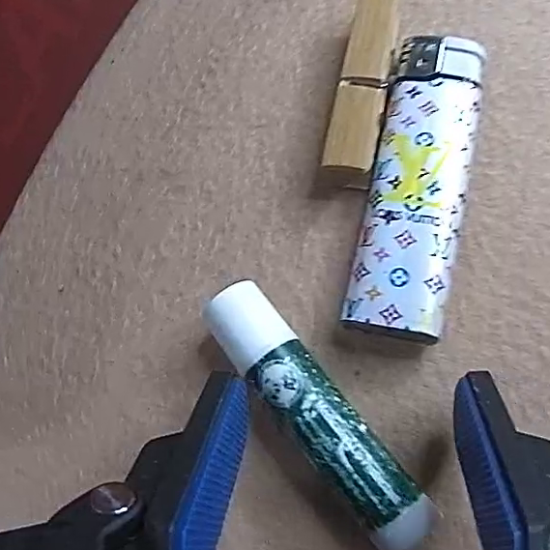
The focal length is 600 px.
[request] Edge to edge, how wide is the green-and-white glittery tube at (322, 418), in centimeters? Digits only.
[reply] 1.4
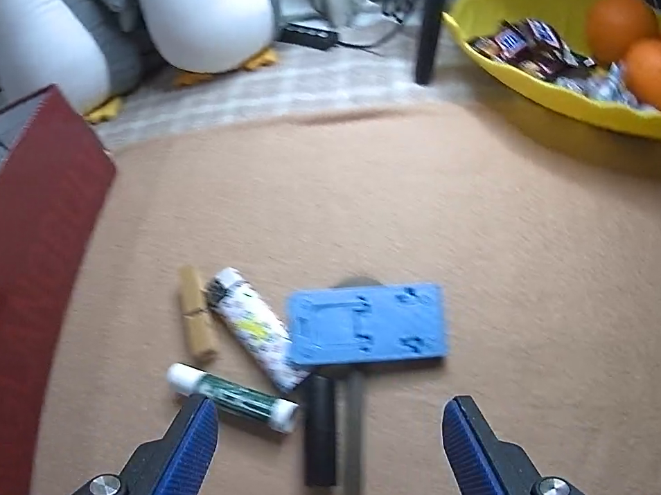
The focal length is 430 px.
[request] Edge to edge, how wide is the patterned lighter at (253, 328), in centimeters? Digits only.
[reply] 2.4
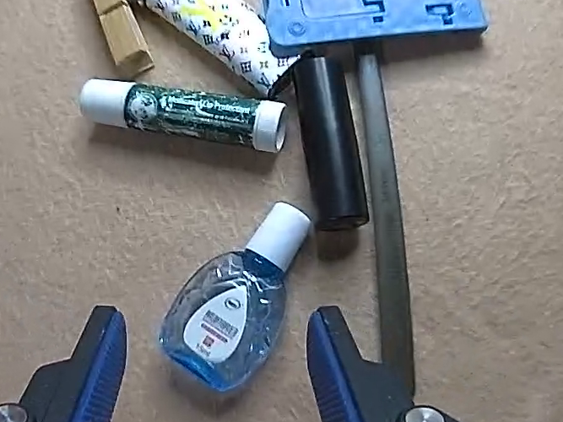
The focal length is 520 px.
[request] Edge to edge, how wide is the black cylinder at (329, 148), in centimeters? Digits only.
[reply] 1.6
